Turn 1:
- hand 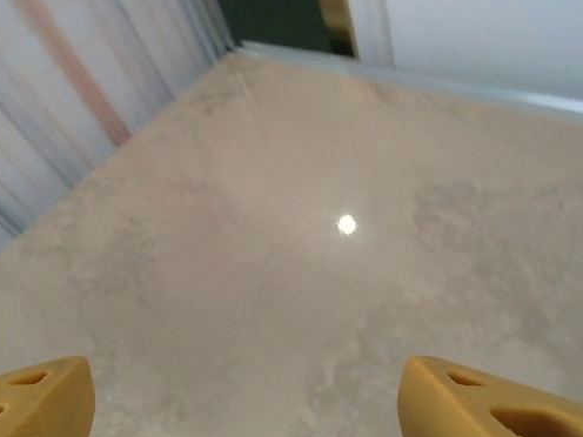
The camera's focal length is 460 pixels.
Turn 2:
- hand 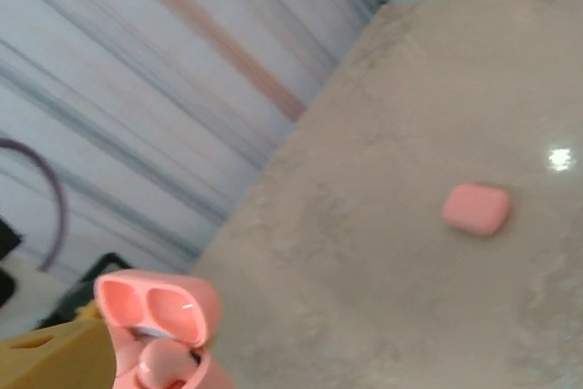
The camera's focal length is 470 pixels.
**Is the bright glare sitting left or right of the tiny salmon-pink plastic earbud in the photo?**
right

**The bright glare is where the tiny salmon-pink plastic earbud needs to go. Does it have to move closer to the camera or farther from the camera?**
farther

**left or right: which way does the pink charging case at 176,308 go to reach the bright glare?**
right

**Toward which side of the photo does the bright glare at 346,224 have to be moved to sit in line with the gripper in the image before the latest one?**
left

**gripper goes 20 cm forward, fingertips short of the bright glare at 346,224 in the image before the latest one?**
Yep.

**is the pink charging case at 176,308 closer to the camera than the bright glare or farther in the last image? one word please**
closer

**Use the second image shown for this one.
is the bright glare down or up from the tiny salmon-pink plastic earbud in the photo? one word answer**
up

